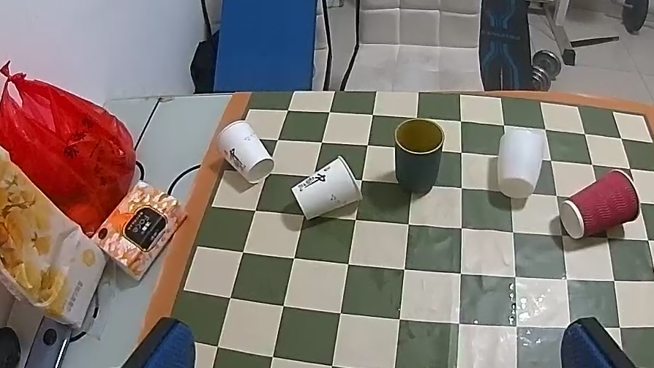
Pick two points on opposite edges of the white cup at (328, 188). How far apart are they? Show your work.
Actual span ≈ 9.3 cm
Edges: (298, 204), (353, 176)
Span in pixels = √((353 - 298)² + (204 - 176)²) = 62 px
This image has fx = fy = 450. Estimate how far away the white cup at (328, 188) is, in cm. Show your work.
Depth = focal length × actual span / span in pixels = 450 × 9.3 / 62 = 67.5 cm
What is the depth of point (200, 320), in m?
0.603
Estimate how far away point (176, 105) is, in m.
0.880
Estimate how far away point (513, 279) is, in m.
0.634
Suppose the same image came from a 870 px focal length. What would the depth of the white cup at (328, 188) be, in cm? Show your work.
Depth = focal length × actual span / span in pixels = 870 × 9.3 / 62 = 130.5 cm
